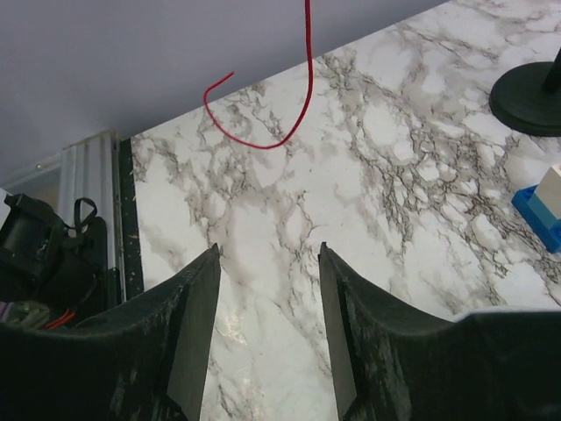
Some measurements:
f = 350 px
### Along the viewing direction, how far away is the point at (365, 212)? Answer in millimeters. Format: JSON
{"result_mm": 387}

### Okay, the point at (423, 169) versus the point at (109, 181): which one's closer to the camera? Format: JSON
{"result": "point at (423, 169)"}

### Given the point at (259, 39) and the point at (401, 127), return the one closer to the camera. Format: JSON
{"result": "point at (401, 127)"}

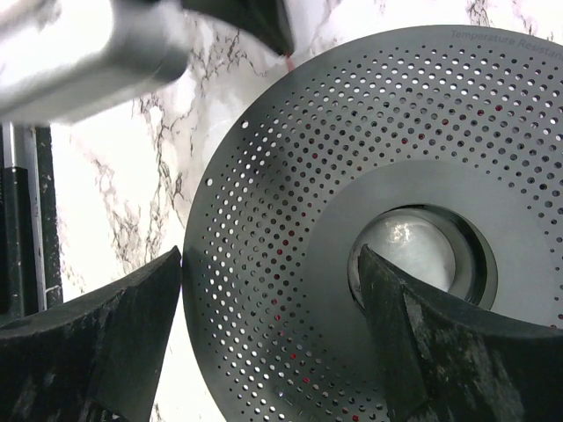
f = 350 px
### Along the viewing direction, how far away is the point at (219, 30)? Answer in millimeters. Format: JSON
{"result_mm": 234}

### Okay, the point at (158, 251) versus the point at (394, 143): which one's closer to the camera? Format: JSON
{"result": "point at (394, 143)"}

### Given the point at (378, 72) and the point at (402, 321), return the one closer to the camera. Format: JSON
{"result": "point at (402, 321)"}

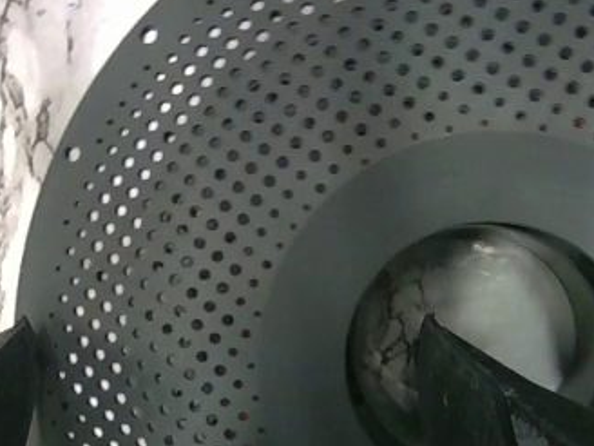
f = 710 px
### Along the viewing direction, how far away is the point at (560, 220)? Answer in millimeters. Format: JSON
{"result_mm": 133}

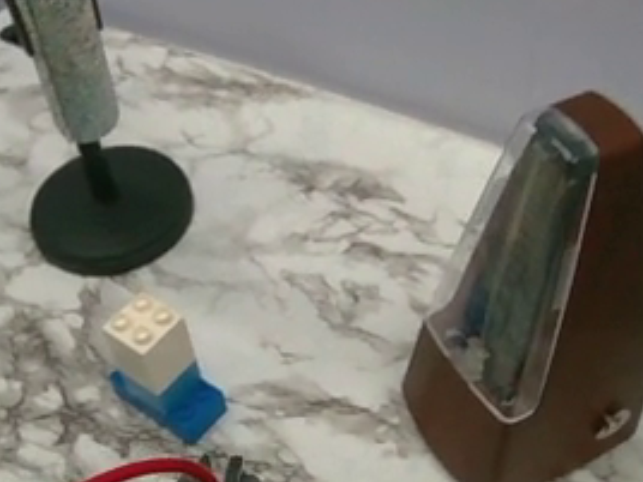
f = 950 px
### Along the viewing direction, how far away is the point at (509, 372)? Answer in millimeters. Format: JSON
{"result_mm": 446}

